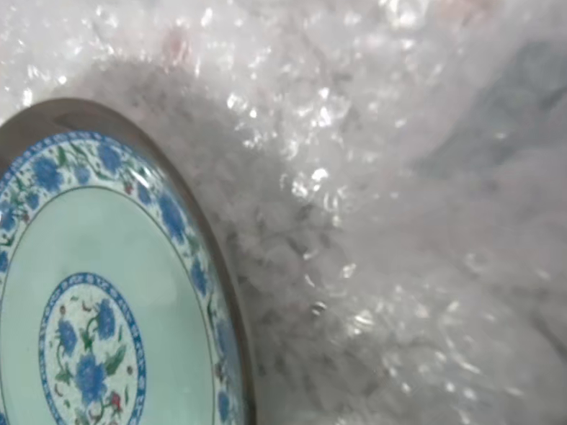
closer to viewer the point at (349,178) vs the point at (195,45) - the point at (349,178)
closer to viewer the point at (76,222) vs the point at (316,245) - the point at (316,245)
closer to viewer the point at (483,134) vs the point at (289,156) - the point at (483,134)
